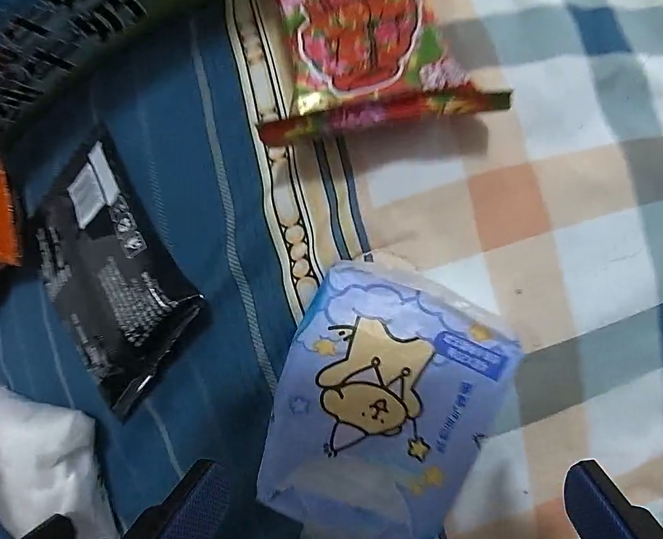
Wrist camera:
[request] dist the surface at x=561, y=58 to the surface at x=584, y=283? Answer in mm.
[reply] 112 mm
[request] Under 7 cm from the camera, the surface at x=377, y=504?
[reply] no
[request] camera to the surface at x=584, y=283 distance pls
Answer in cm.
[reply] 15.1 cm
